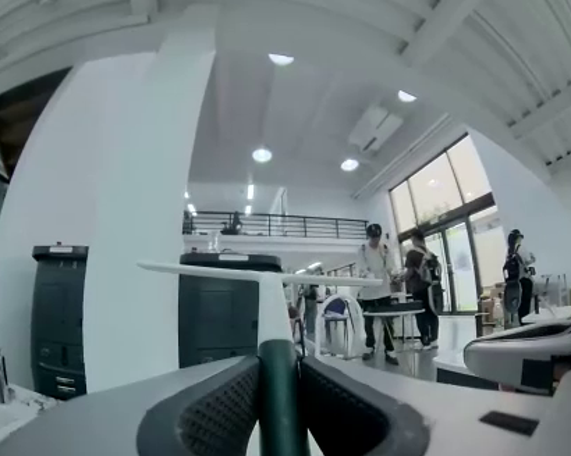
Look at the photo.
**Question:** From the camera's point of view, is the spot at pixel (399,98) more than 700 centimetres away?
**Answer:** No

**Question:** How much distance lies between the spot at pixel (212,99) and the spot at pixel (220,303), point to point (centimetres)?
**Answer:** 508.7 centimetres

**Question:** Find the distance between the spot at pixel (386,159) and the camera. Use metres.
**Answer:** 5.981 metres

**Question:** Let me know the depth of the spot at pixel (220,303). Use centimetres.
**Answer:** 85.2 centimetres

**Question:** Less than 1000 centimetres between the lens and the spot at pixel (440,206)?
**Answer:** Yes

